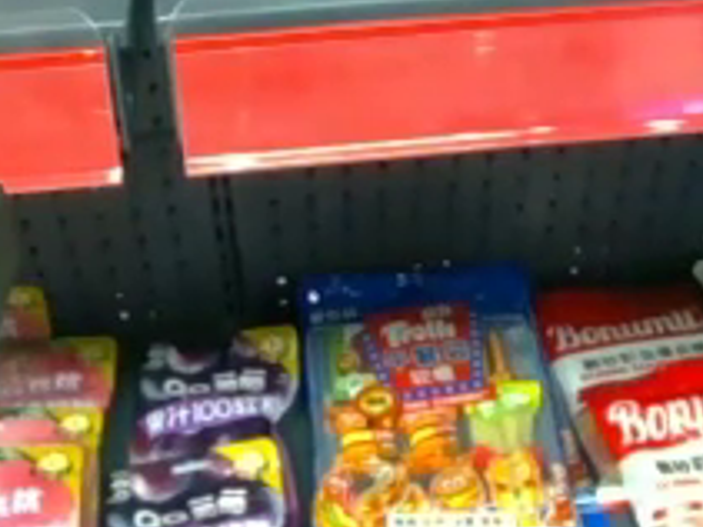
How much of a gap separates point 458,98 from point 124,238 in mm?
465

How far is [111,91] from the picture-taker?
31.6 cm

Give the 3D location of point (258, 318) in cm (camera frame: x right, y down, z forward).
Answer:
(-6.6, 4.1, 80.1)

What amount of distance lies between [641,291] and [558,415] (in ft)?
0.504

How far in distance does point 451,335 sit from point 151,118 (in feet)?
1.411

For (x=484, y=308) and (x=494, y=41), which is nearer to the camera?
(x=494, y=41)

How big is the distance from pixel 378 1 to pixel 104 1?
0.275ft

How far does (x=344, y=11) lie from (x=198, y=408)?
45.1 centimetres

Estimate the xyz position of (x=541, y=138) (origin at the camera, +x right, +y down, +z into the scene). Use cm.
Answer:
(5.8, -3.7, 32.5)

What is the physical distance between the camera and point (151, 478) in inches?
26.92

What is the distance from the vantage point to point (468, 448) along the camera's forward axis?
0.666 metres

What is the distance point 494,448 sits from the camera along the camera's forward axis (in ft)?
2.186

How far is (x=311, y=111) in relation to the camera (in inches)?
12.51

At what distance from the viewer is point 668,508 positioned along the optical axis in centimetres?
64.0

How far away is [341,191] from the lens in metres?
0.740

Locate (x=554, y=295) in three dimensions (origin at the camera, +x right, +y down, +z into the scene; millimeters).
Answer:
(155, 24, 809)

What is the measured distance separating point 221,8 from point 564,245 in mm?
525

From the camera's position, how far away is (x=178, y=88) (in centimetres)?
31.4

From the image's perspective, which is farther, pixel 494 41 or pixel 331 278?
pixel 331 278

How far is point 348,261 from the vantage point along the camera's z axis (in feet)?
2.568
